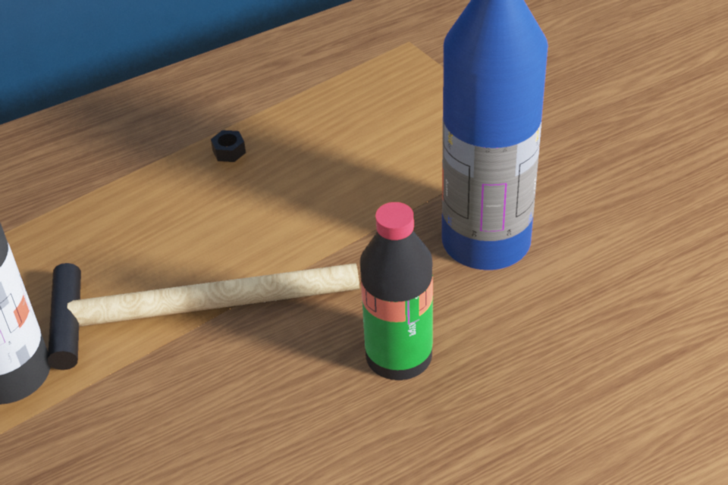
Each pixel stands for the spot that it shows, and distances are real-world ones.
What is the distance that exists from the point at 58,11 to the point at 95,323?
0.645 m

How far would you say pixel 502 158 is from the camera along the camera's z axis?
1028 mm

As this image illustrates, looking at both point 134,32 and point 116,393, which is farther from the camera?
point 134,32

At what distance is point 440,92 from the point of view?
4.340ft

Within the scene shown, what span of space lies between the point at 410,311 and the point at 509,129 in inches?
7.06

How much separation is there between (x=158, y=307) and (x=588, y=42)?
2.017 feet

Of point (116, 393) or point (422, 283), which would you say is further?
point (116, 393)

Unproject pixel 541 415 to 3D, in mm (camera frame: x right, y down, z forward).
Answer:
(152, 149, 1007)

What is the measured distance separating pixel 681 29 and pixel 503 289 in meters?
0.474

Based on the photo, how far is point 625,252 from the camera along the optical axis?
3.734 feet

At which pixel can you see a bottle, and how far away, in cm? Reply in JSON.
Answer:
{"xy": [396, 296], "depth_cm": 96.1}

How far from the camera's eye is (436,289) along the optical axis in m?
1.114

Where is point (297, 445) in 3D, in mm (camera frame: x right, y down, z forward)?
(-56, 172, 996)

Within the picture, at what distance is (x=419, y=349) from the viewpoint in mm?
1019

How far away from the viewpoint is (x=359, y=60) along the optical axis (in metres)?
1.372

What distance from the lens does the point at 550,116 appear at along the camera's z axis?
128.7cm

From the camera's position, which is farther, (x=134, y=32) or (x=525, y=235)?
(x=134, y=32)

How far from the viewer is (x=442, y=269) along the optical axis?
3.716 ft

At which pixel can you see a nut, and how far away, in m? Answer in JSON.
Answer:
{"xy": [224, 147], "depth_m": 1.246}
